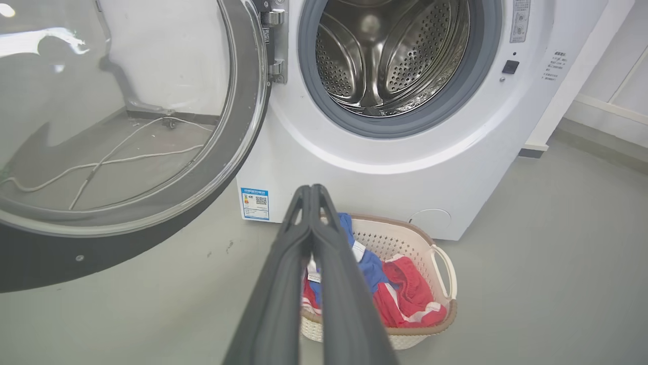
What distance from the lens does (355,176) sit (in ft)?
1.868

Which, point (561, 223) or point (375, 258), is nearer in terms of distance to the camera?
point (375, 258)

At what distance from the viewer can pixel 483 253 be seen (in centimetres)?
70.0

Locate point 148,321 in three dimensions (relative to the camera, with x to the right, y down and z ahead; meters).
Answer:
(-0.351, 0.297, 0.483)

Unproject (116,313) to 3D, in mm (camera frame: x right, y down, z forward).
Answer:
(-424, 286, 488)

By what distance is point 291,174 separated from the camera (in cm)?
57.5

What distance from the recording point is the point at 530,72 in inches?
16.60

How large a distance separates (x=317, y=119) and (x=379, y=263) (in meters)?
0.340

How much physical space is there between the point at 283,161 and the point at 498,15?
46.8 cm

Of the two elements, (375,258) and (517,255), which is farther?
(517,255)

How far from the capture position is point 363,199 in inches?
23.99

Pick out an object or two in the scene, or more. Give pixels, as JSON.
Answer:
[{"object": "door", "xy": [248, 126]}, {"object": "white cord", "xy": [102, 161]}]

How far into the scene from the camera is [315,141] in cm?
53.8

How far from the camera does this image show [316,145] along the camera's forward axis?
544mm

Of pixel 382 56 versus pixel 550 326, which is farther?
pixel 382 56

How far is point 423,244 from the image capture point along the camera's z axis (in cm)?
53.8

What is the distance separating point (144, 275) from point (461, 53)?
817 mm

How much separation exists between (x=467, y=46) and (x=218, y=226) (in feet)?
2.341
